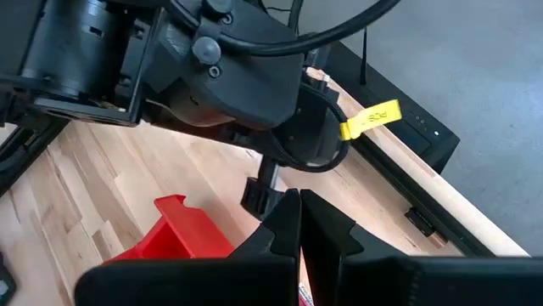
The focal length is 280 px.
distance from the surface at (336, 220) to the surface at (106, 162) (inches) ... 20
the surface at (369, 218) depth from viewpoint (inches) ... 13
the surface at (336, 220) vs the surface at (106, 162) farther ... surface at (106, 162)
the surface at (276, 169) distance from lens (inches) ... 11
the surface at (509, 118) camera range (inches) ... 40
